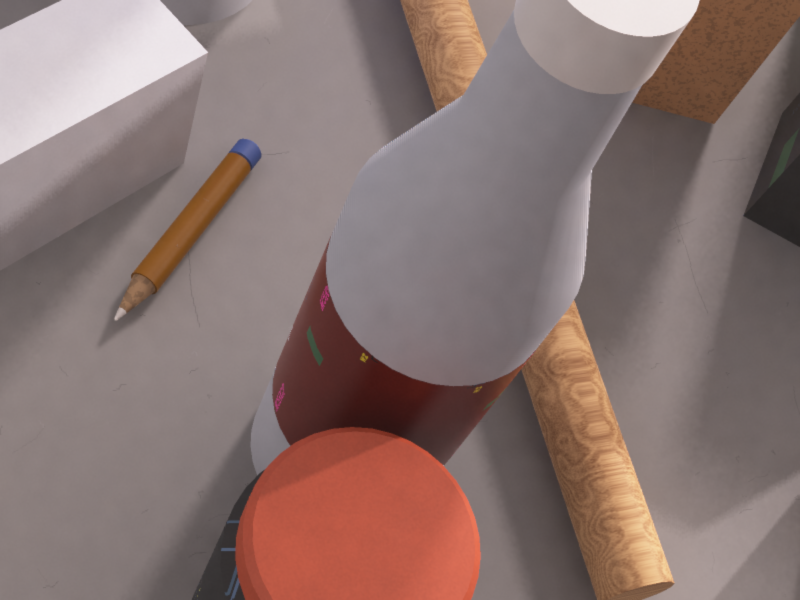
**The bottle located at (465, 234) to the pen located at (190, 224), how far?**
Roughly 184 mm.

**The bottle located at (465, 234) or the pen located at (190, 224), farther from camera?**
The farther one is the pen.

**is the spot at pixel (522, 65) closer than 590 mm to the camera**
yes

